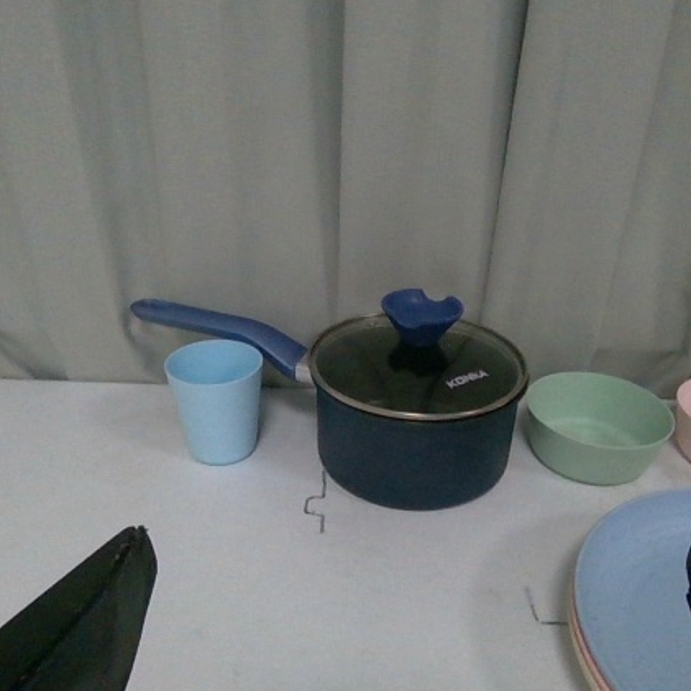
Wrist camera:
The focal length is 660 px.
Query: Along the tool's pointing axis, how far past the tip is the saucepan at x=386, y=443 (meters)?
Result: The saucepan at x=386, y=443: 0.310 m.
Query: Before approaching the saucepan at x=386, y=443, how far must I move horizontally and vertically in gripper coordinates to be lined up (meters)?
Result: You'd move 0.020 m right and 0.194 m down.
